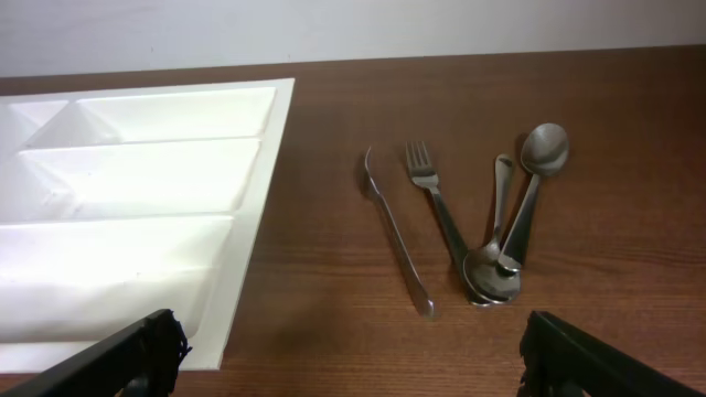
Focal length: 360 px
[INFO] fingertips to the white tray @ (138, 165) along approach axis: 10.6 inches
[INFO] fingertips to the thin metal utensil @ (423, 302) along approach axis: 5.6 inches
[INFO] the white tray @ (138, 165) L-R distance from jaws: 8.6 inches left
